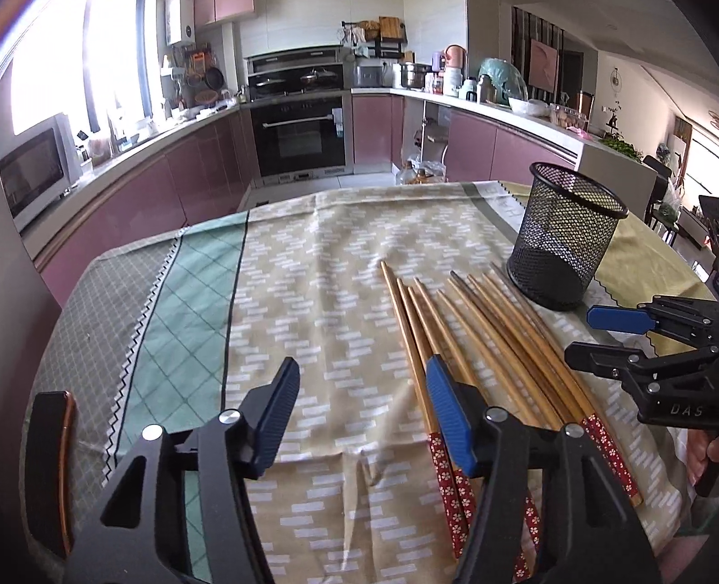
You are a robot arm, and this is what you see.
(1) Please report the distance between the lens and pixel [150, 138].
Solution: approximately 1124 millimeters
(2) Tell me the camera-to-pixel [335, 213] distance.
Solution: approximately 292 millimeters
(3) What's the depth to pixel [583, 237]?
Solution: approximately 147 millimeters
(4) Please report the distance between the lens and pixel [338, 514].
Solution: approximately 101 millimeters
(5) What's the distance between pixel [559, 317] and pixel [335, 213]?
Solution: approximately 240 millimeters
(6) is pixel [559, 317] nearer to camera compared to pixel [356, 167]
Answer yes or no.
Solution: yes
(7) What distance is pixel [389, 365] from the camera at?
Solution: approximately 166 millimeters
